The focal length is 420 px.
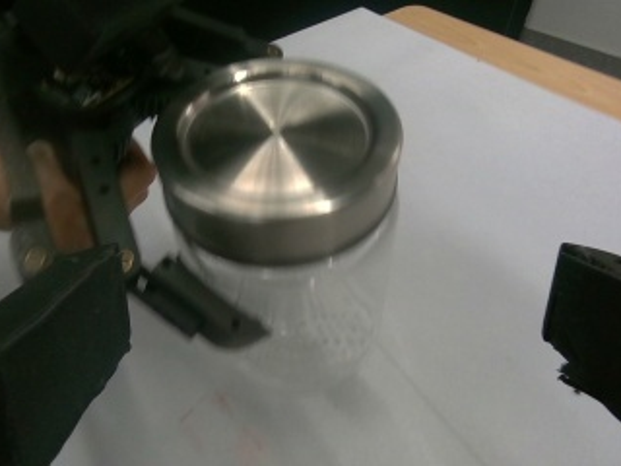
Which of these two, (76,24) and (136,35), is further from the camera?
(136,35)

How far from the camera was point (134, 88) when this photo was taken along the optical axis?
0.14 m

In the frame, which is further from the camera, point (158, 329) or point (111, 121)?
point (158, 329)

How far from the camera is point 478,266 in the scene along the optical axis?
0.28m

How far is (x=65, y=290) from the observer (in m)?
0.07

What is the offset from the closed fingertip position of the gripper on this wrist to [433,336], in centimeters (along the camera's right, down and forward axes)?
(6.8, 5.3, 13.9)

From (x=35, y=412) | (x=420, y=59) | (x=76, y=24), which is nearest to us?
(x=35, y=412)

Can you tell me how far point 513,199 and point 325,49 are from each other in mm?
295

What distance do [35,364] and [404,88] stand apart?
1.421 feet

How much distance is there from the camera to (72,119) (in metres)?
0.13

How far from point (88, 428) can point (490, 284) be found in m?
0.25

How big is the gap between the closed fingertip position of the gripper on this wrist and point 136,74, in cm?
9.2

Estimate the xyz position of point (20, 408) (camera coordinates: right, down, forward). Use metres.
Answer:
(-0.040, 0.024, 0.056)

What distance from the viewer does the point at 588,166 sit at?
33.8cm

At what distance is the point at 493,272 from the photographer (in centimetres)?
27.8

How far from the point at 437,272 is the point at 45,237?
0.23m

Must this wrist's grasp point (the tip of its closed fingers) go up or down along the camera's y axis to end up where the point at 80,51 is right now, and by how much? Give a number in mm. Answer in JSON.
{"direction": "up", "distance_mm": 59}

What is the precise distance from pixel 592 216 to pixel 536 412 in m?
0.16

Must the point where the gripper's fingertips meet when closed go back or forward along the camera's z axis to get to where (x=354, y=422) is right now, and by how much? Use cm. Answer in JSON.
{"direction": "forward", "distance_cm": 11.1}

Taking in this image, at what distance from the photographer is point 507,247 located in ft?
0.95

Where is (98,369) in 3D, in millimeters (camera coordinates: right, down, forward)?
(-39, 25, 76)

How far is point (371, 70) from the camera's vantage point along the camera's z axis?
46.2cm

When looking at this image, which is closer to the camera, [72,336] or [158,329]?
[72,336]

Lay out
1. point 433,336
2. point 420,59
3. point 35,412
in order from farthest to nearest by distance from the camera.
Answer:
point 420,59 > point 433,336 > point 35,412

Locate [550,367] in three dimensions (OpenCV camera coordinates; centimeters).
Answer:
(13.1, 7.4, 23.4)

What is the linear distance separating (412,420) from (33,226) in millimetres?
197

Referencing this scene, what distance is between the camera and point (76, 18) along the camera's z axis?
0.11 meters
